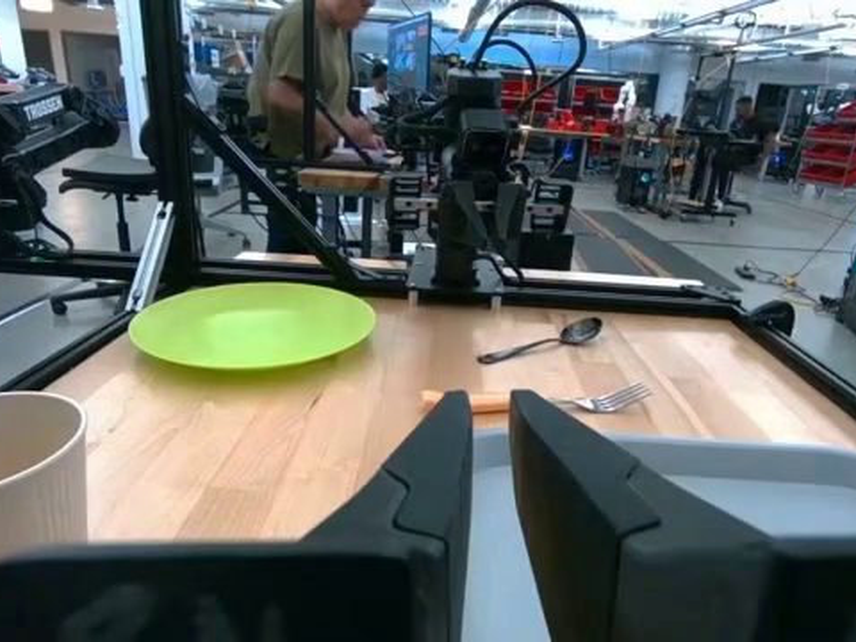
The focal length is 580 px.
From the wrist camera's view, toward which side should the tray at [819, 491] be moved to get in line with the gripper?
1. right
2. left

2

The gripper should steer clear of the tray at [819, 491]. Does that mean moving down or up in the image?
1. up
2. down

1

